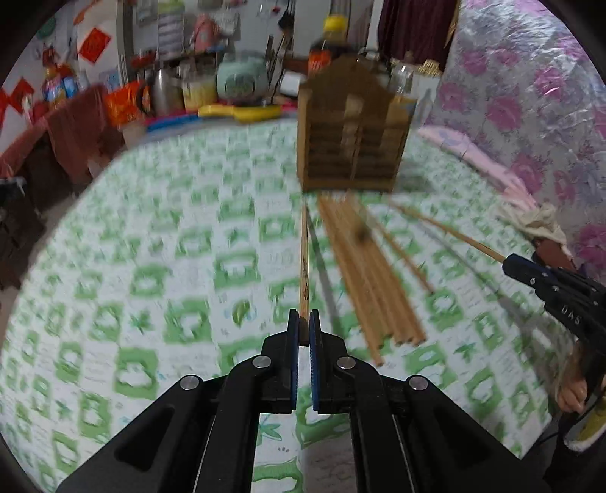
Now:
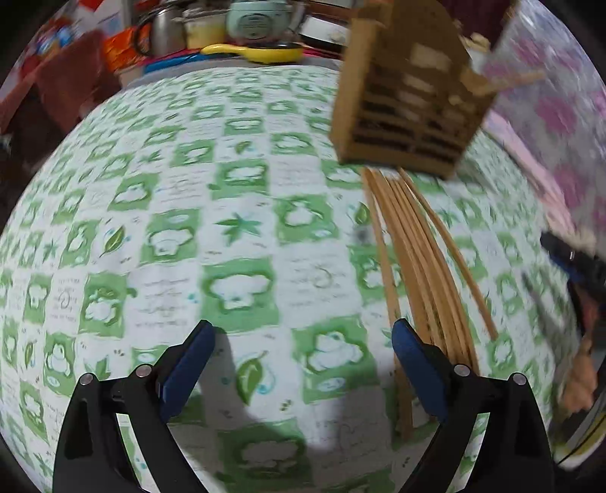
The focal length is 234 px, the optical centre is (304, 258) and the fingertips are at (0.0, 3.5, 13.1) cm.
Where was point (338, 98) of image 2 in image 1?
[297, 148]
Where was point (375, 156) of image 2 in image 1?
[327, 185]
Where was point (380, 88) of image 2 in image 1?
[318, 138]
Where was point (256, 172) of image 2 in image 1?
[246, 205]
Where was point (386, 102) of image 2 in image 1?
[327, 147]
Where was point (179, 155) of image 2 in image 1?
[194, 197]
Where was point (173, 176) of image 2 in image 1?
[192, 210]
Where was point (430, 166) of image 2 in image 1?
[371, 185]
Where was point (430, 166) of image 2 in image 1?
[370, 185]
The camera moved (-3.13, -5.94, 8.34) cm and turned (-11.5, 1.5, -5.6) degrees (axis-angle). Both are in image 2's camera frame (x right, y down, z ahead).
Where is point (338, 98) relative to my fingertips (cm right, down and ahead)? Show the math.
Match in image 1: (297, 148)
Lens distortion: too large to triangulate
Estimated depth ≈ 18.6 cm
Right of the camera ≈ 3.3 cm
Down from the camera ≈ -15.6 cm
Offset = (right, down, depth) - fingertips = (3.3, -15.6, 18.6) - (0.0, 3.5, 13.1) = (3.3, -19.1, 5.5) cm
Between the fingers? no
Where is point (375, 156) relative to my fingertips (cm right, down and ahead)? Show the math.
Match in image 1: (327, 185)
Lens distortion: too large to triangulate
Estimated depth ≈ 19.8 cm
Right of the camera ≈ 6.8 cm
Down from the camera ≈ -9.6 cm
Offset = (right, down, depth) - fingertips = (6.8, -9.6, 19.8) - (0.0, 3.5, 13.1) = (6.8, -13.1, 6.7) cm
Between the fingers? no
